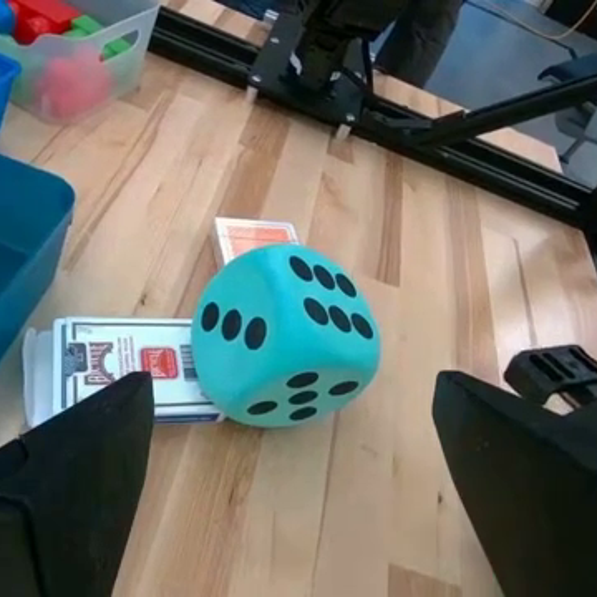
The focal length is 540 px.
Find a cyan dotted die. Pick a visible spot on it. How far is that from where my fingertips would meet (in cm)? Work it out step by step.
Where the fingertips would meet: pixel (303, 397), depth ~ 11.0 cm
Cyan dotted die: pixel (286, 337), depth ~ 26.5 cm
Ahead = object depth - fingertip depth = 26.5 - 11.0 = 15.5 cm
Right of the fingertips ~ 0.6 cm
Down from the fingertips ~ -0.2 cm
Distance = sqrt(ahead**2 + right**2 + down**2) = sqrt(15.5**2 + 0.6**2 + (-0.2)**2) = 15.5 cm
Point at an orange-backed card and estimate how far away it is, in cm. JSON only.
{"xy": [241, 234], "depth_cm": 41.0}
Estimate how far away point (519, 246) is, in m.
0.555
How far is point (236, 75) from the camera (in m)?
0.575
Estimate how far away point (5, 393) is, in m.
0.298
